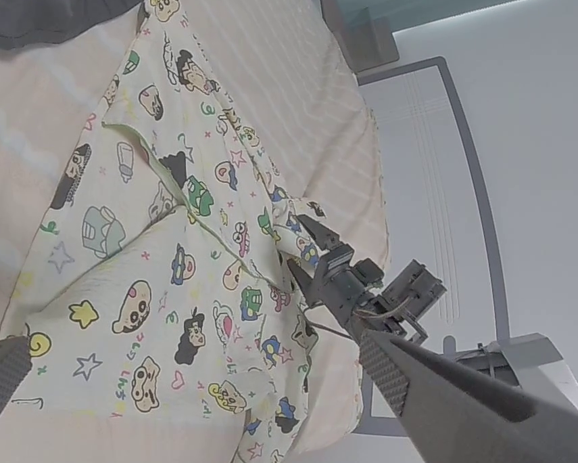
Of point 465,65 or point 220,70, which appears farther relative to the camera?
point 465,65

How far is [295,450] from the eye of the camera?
64.1cm

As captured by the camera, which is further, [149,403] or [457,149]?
[457,149]

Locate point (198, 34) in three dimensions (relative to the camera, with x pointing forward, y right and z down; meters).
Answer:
(0.435, -0.119, -0.280)

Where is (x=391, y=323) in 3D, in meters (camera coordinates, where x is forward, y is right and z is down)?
(0.421, 0.122, 0.108)

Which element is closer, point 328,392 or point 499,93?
point 328,392

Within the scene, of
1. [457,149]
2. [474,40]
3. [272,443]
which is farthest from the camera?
[474,40]

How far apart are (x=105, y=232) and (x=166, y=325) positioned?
0.381ft

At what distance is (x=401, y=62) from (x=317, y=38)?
0.675 meters

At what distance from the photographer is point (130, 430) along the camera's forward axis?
0.922 feet

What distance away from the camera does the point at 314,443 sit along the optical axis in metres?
0.724

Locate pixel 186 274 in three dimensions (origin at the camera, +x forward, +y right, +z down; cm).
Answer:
(36.9, -10.8, 4.8)

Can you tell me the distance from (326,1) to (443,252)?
1.252 meters

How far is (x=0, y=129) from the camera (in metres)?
0.181

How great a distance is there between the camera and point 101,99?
10.56 inches

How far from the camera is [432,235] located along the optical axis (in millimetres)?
1233

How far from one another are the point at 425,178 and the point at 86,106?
1.275 metres

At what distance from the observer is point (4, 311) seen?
0.184 meters

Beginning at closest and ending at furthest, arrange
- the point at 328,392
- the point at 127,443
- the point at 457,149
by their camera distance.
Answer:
1. the point at 127,443
2. the point at 328,392
3. the point at 457,149

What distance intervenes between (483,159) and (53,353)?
56.49 inches

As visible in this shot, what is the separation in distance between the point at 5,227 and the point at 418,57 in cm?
180.7

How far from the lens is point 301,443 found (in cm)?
66.4

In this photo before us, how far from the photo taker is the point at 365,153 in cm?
104.5
